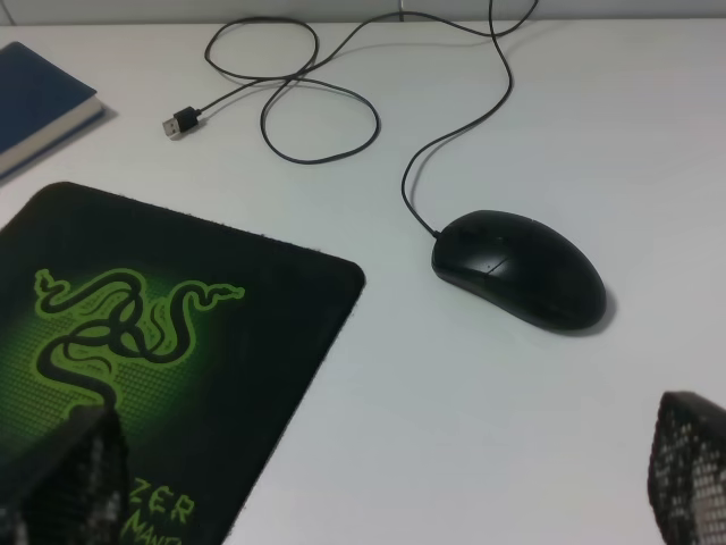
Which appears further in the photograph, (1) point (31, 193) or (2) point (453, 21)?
(2) point (453, 21)

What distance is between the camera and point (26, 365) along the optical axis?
1.445ft

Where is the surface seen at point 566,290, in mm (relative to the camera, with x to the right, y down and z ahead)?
(118, 10, 407)

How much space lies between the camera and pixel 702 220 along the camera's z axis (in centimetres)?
46.8

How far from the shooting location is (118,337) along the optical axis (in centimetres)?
44.7

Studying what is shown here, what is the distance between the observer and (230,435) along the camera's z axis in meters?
0.397

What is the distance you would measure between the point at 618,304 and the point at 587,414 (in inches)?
3.19

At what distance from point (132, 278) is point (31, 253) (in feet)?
0.281

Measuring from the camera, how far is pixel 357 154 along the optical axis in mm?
538

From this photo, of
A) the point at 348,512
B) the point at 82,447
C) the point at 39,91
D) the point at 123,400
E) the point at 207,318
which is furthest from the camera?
the point at 39,91

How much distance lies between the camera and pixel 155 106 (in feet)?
1.977

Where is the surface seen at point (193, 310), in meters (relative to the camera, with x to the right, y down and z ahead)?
(-0.113, 0.025, 0.455)

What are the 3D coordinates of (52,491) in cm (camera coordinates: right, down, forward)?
(-3.7, 2.6, 8.3)

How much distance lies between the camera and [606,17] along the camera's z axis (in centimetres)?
62.2

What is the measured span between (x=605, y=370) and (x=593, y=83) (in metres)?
0.269

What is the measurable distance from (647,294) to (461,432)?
15.1 centimetres

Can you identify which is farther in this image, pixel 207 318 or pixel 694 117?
pixel 694 117

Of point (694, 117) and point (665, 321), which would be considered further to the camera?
point (694, 117)

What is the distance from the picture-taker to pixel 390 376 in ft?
1.358

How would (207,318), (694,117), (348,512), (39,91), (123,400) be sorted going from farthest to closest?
(39,91) > (694,117) > (207,318) > (123,400) > (348,512)

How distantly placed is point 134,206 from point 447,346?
26.4 cm

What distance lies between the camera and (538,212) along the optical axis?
19.05 inches

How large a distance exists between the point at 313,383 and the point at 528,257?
0.491ft
